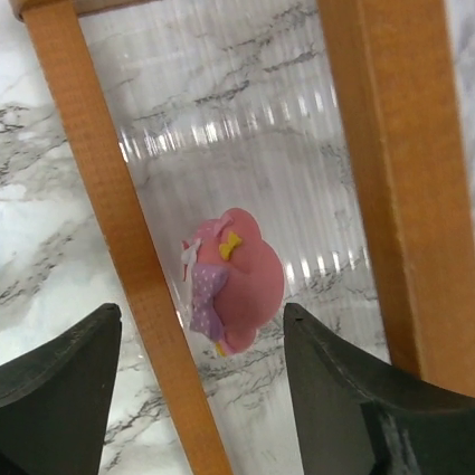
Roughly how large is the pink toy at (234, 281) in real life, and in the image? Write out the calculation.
True size ≈ 5.6 cm
Endpoints: (227, 211), (241, 351)
Size in pixels = √((241 − 227)² + (351 − 211)²) = 141 px
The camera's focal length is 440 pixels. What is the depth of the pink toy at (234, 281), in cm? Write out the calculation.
Depth = focal length × true size ÷ size in pixels = 440 × 5.6 ÷ 141 = 17.5 cm
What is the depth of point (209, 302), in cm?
16.3
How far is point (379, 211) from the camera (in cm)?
7.9
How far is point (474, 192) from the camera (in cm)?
29.3
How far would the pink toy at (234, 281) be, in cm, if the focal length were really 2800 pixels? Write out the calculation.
Depth = focal length × true size ÷ size in pixels = 2800 × 5.6 ÷ 141 = 111.2 cm
